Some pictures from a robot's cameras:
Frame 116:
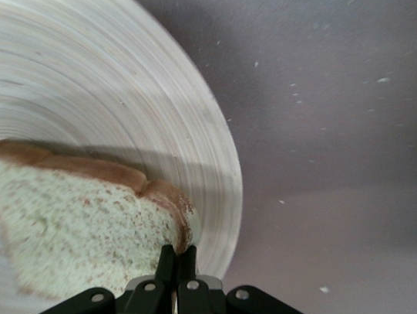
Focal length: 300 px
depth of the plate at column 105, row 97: 17 cm.
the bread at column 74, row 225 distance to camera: 17 cm.
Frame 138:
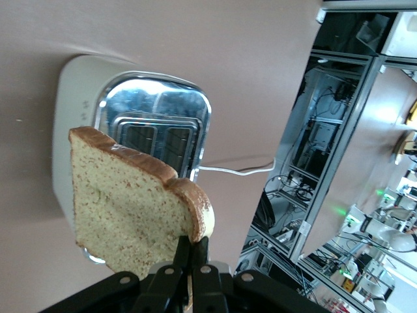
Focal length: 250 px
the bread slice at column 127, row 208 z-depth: 18 cm.
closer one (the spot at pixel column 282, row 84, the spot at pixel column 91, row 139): The spot at pixel column 91, row 139.
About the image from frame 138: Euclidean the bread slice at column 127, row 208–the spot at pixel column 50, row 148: 29 cm.
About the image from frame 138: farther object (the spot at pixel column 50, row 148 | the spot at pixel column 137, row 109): The spot at pixel column 50, row 148.
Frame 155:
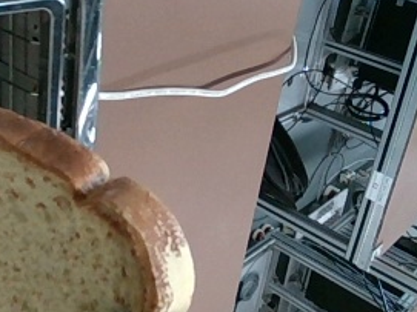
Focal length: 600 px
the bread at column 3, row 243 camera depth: 17 cm.
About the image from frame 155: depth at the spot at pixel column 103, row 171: 16 cm.
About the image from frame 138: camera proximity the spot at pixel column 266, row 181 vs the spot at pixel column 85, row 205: The spot at pixel column 85, row 205.
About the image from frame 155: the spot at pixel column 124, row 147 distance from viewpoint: 60 cm.
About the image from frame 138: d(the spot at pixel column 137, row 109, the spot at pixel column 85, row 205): 11 cm.
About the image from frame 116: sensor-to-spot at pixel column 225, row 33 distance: 18 cm.
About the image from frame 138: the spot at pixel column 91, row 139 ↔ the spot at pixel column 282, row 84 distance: 63 cm.
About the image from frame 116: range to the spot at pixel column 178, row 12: 17 cm.
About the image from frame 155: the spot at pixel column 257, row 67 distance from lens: 73 cm.
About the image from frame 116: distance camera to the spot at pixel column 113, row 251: 18 cm.
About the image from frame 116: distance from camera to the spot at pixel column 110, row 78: 16 cm.
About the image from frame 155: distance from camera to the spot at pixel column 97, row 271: 15 cm.
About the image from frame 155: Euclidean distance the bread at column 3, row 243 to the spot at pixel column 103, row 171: 4 cm.
